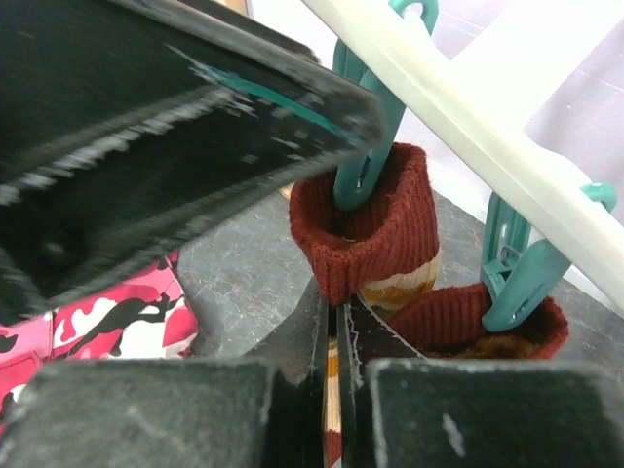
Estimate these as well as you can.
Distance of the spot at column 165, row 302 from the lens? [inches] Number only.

20.7

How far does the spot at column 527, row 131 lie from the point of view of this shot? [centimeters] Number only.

49.5

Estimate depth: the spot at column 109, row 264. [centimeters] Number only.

8.9

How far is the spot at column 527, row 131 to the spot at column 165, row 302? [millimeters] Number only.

489

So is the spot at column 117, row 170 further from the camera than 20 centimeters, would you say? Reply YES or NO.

NO.

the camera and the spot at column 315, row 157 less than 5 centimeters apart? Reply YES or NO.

NO.

